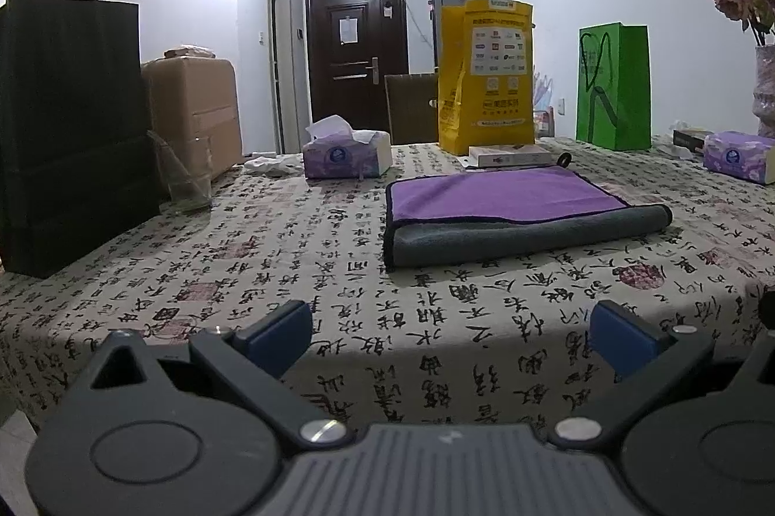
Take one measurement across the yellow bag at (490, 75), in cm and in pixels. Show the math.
Real span ~ 19.4 cm
Opposite edges: (439, 77), (532, 75)
Apparent span = sqrt((532 - 439)**2 + (77 - 75)**2) = 93 px
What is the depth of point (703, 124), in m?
1.121
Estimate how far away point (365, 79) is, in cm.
490.1
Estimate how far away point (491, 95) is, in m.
0.833
